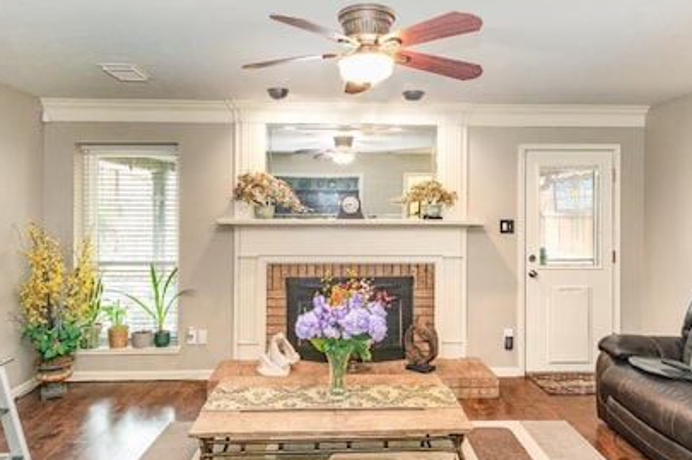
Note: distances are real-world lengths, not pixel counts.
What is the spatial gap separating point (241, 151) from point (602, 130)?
336cm

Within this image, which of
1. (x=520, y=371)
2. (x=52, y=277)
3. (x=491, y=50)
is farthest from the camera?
(x=520, y=371)

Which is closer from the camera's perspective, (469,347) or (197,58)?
(197,58)

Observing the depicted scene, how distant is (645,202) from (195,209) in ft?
13.7

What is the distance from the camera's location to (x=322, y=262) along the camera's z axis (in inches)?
186

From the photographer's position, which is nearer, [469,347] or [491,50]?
[491,50]

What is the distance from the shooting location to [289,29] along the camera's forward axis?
2742mm

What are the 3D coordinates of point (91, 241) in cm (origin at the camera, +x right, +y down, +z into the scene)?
(-231, 10, 475)

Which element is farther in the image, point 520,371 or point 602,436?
point 520,371

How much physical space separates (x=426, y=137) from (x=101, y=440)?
11.8 ft

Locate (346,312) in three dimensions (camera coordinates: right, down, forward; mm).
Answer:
(0, 452, 2918)

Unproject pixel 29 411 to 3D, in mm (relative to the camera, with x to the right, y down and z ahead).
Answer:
(-2382, 1358, 3987)

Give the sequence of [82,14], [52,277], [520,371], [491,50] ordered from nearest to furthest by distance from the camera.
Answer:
1. [82,14]
2. [491,50]
3. [52,277]
4. [520,371]

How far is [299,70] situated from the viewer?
3.57 m

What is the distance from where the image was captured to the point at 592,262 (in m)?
4.94

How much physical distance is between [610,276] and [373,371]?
2.48 m

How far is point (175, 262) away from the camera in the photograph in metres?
4.85

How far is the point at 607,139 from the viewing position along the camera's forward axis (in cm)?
486

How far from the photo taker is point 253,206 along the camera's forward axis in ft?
15.3

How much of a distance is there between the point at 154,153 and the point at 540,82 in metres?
3.40

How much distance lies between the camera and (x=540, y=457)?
10.6 ft

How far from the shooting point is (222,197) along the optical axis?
4740 mm

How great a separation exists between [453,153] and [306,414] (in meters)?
2.89
